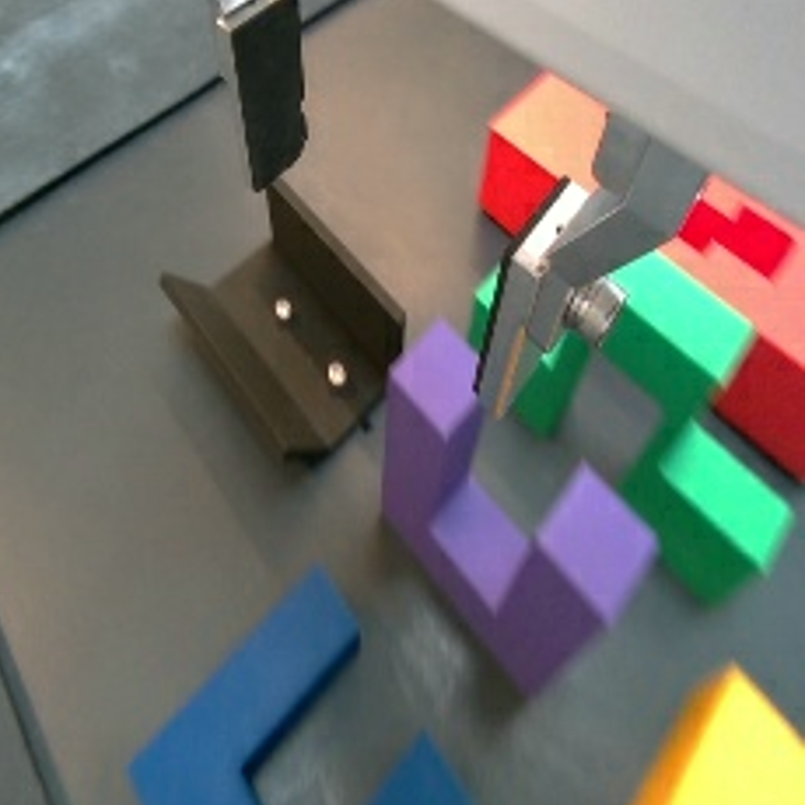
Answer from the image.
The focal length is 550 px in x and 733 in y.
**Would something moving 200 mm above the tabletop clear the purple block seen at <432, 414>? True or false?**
True

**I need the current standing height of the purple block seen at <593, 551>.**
100 mm

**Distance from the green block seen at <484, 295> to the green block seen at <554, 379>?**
50 mm

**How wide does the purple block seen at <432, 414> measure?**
38 mm

